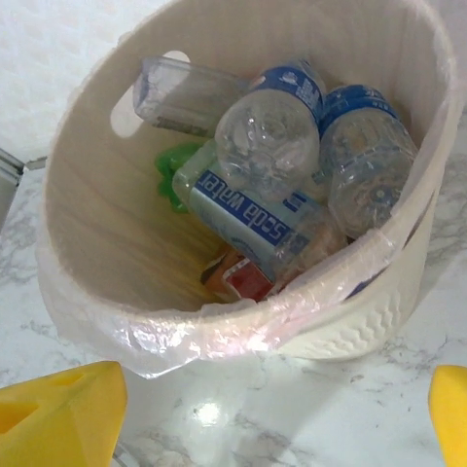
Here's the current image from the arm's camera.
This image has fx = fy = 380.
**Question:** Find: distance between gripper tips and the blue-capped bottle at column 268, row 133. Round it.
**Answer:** 16 centimetres.

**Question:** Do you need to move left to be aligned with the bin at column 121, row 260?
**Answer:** Yes.

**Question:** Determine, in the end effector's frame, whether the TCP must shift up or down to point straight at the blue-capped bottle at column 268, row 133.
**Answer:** Move the gripper up.

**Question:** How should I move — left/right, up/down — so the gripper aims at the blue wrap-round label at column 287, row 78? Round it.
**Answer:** 1 centimetre to the right, then 6 centimetres up.

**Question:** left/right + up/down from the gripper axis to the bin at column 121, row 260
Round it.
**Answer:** It's 12 centimetres left and 6 centimetres down in the gripper's frame.

